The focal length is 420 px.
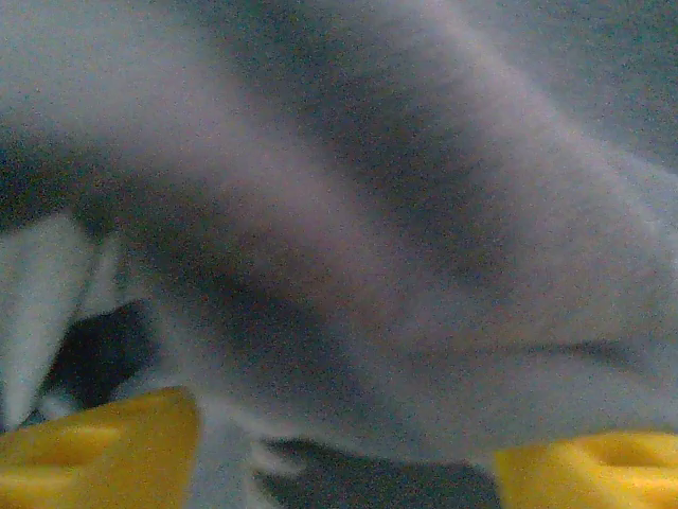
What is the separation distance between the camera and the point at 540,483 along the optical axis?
71 mm

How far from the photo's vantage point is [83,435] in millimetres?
71

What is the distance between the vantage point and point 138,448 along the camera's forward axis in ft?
0.23

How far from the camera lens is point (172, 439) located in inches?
3.21

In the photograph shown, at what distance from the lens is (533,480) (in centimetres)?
7.4

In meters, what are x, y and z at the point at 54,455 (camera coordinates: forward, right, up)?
(0.070, -0.049, -0.035)

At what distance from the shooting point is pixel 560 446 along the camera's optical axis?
0.220ft

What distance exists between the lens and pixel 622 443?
7.0cm

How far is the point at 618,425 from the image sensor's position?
0.07m

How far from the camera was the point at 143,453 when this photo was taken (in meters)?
0.07
